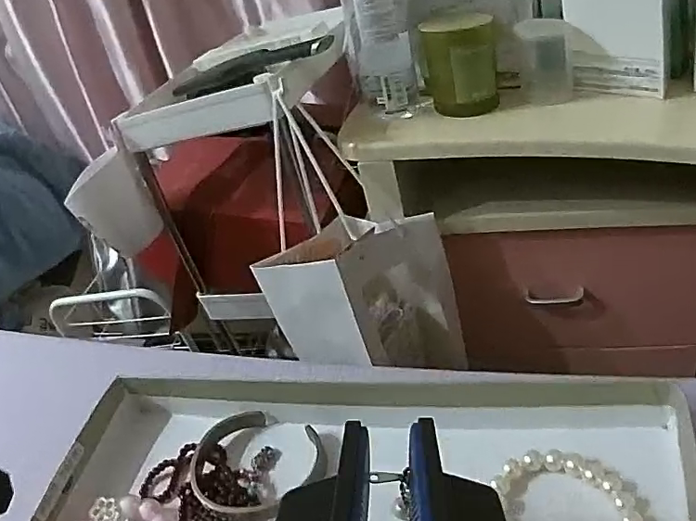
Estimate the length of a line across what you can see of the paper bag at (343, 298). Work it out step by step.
Physical size: about 19.9 cm
Edge pixels: (268, 304), (454, 290)
Apparent size = sqrt((454 - 268)^2 + (304 - 290)^2) = 187 px
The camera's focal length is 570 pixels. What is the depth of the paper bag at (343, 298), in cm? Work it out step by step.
Depth = focal length * physical size / apparent size = 570 * 19.9 / 187 = 60.7 cm
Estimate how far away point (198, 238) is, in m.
0.66
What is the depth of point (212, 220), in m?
0.64
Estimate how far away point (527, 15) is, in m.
0.54
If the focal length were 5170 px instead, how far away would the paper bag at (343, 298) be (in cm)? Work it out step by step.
Depth = focal length * physical size / apparent size = 5170 * 19.9 / 187 = 550.2 cm
